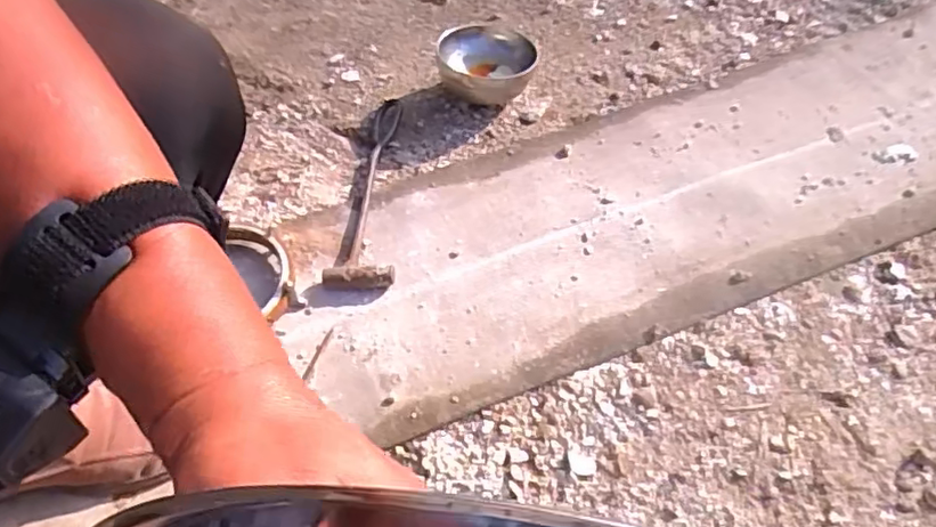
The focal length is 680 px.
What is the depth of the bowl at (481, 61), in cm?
89.3
